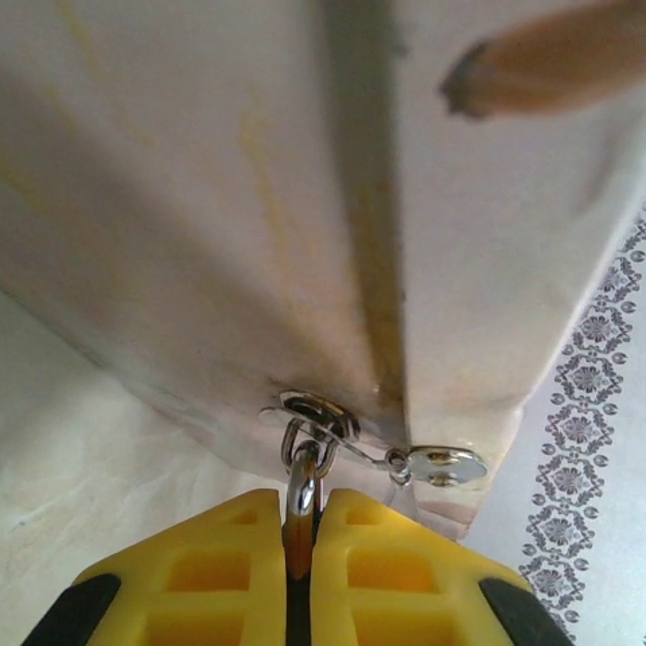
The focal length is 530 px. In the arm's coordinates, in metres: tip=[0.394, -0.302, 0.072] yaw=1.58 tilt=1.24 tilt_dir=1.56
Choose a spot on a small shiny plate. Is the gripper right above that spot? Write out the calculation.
Small shiny plate: at (444, 466)
Going straight down, the gripper lands at: (54, 452)
Offset right in the image ≈ 0.012 m
Offset up in the image ≈ 0.009 m (measured in the arm's xy plane; from this camera angle, the point appears below the landing spot)
Image right, in the arm's axes = (cos(yaw), sin(yaw)) = (cos(1.58), sin(1.58)) = (-0.009, 1.000)
Image up, in the arm's axes = (-sin(yaw), cos(yaw)) = (-1.000, -0.009)
Move = offset right * image right + offset up * image up = 0.012 * (-0.009, 1.000) + 0.009 * (-1.000, -0.009) = (-0.009, 0.012) m
New position = tip + move = (0.394, -0.302) + (-0.009, 0.012) = (0.385, -0.290) m
Length of the move = sqrt((-0.009)^2 + 0.012^2) = 0.015 m
Lined up (within 0.02 m)? 0.015 < 0.02, so yes
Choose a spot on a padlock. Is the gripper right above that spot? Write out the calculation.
Padlock: at (300, 487)
Going straight down, the gripper lands at: (54, 452)
Offset right in the image ≈ -0.006 m (measured in the arm's xy plane; from this camera angle, the point appears right of the landing spot)
Offset up in the image ≈ 0.013 m (measured in the arm's xy plane; from this camera angle, the point appears below the landing spot)
Image right, in the arm's axes = (cos(yaw), sin(yaw)) = (cos(1.58), sin(1.58)) = (-0.009, 1.000)
Image up, in the arm's axes = (-sin(yaw), cos(yaw)) = (-1.000, -0.009)
Move = offset right * image right + offset up * image up = -0.006 * (-0.009, 1.000) + 0.013 * (-1.000, -0.009) = (-0.013, -0.006) m
New position = tip + move = (0.394, -0.302) + (-0.013, -0.006) = (0.381, -0.308) m
Length of the move = sqrt((-0.013)^2 + (-0.006)^2) = 0.014 m
Lined up (within 0.02 m)? 0.014 < 0.02, so yes
